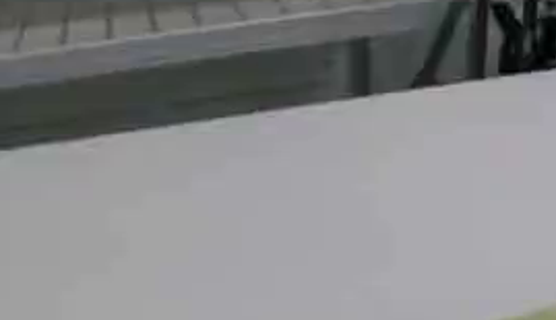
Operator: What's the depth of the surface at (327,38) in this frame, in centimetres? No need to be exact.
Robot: 92 cm
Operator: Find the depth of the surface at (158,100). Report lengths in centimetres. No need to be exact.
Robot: 127 cm
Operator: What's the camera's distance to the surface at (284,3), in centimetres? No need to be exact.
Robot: 98 cm
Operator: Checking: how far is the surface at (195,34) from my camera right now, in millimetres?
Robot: 882 mm
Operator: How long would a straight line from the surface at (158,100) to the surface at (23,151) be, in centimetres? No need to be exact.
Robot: 85 cm
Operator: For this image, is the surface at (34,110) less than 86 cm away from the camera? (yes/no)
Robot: no
